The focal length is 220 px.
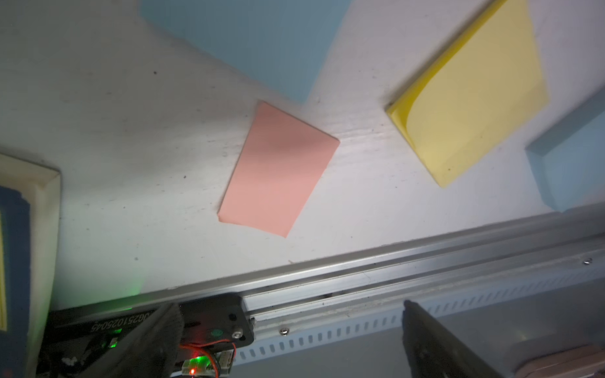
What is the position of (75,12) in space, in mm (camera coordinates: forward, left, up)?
(84, 90, 66)

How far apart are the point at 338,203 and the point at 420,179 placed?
6.2cm

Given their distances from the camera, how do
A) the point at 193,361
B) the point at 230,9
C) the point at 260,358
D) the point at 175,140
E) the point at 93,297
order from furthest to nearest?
1. the point at 260,358
2. the point at 193,361
3. the point at 93,297
4. the point at 175,140
5. the point at 230,9

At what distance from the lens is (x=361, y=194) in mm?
158

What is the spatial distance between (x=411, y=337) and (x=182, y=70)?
0.145 m

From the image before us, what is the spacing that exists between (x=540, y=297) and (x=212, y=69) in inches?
17.90

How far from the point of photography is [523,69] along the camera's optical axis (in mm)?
129

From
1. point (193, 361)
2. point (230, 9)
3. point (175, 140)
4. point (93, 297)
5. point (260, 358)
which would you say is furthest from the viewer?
point (260, 358)

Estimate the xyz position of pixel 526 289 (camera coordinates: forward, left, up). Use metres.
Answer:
(0.283, -0.280, -0.118)

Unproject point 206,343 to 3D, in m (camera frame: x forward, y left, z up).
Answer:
(0.198, 0.088, -0.132)

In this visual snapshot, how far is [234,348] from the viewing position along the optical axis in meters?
0.215

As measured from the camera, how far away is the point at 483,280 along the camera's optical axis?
25.1cm

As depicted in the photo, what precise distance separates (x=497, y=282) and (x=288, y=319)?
0.243m

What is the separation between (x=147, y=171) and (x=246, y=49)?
3.25 inches

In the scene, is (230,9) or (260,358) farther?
(260,358)

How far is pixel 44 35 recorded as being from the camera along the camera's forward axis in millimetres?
86

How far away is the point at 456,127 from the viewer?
14.0 cm

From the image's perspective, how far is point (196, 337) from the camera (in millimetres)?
190

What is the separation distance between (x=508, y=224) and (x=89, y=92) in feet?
1.039

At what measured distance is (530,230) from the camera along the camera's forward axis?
0.721ft

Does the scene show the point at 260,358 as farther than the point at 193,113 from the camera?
Yes

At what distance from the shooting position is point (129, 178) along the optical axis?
0.122m

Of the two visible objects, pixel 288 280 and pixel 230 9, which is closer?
pixel 230 9
